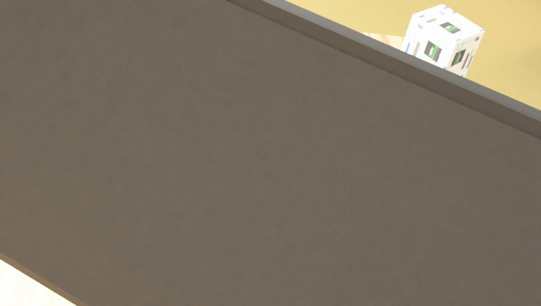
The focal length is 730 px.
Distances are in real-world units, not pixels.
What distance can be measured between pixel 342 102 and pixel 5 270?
1.775 ft

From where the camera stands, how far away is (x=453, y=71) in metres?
0.948

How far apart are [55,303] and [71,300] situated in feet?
0.591

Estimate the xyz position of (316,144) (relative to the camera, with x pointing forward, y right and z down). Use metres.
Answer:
(0.378, 0.024, -0.004)

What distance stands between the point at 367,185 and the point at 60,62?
20.2cm

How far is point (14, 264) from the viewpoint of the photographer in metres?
0.599

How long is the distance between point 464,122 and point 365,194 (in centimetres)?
7.2

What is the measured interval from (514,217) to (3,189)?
375 mm

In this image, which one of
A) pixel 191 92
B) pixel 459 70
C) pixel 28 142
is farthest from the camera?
pixel 459 70

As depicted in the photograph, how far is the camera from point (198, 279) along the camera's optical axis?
48.8 cm

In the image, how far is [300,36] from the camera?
1.141 feet

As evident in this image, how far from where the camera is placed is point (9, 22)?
444 millimetres

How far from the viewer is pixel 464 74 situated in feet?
3.216

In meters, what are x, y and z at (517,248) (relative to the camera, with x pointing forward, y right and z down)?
(0.352, 0.119, 0.047)

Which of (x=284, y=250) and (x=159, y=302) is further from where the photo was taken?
(x=159, y=302)

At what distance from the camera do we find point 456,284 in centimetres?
38.2

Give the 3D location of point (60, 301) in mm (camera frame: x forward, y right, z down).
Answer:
(753, -218, 154)

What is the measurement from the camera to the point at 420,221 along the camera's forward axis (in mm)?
372

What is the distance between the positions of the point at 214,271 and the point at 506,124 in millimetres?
228

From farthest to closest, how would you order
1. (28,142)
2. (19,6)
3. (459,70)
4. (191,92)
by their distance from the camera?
(459,70), (28,142), (19,6), (191,92)

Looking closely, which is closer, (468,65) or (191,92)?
(191,92)

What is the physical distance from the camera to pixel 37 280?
594mm
